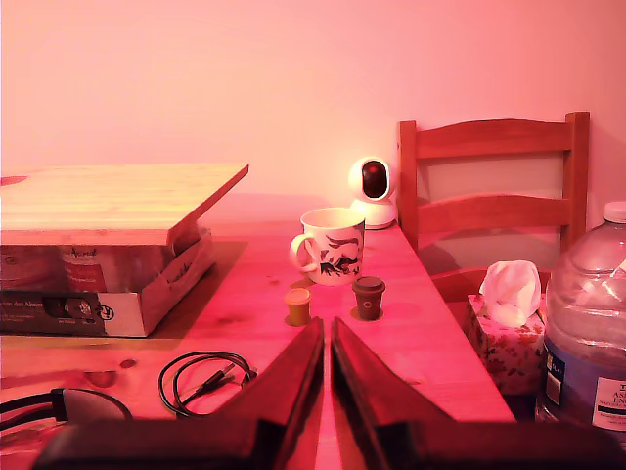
What's the camera depth reading for pixel (x=315, y=233)? -> 54.5 cm
Depth reading at pixel (x=271, y=332)? -> 46.0 cm
Depth comparison between the shelf at (x=97, y=202) and the headphones at (x=83, y=404): which is farther? -> the shelf
Find the depth of pixel (x=342, y=86). -> 77.9 cm
